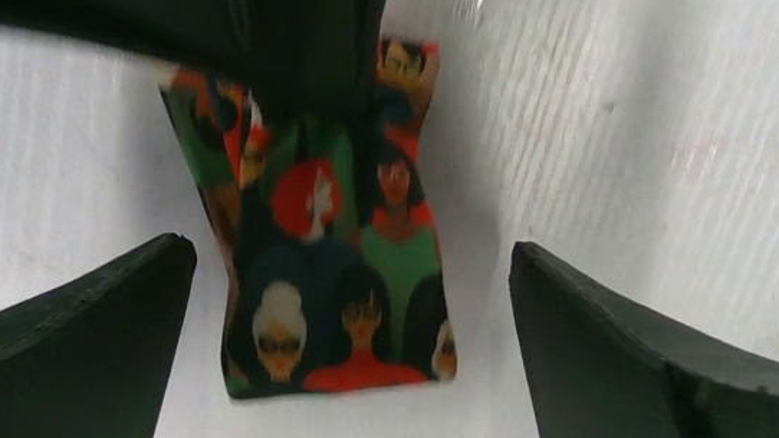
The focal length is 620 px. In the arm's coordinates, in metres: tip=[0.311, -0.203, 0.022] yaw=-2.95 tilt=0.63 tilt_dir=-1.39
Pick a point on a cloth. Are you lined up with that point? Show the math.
Cloth: pixel (311, 187)
Where the gripper would land, going straight down: (347, 252)
Gap right in the picture ≈ -0.006 m
Gap up in the picture ≈ 0.021 m
Picture right, in the arm's axes = (cos(yaw), sin(yaw)) = (cos(-2.95), sin(-2.95)) = (-0.982, -0.190)
Picture up, in the arm's axes = (-sin(yaw), cos(yaw)) = (0.190, -0.982)
Move = gap right × picture right + gap up × picture up = -0.006 × (-0.982, -0.190) + 0.021 × (0.190, -0.982) = (0.010, -0.019) m
New position = tip + move = (0.311, -0.203) + (0.010, -0.019) = (0.321, -0.222) m
Length of the move = √(0.010² + (-0.019)²) = 0.021 m
Lined up (within 0.02 m)? 0.021 ≥ 0.02, so no
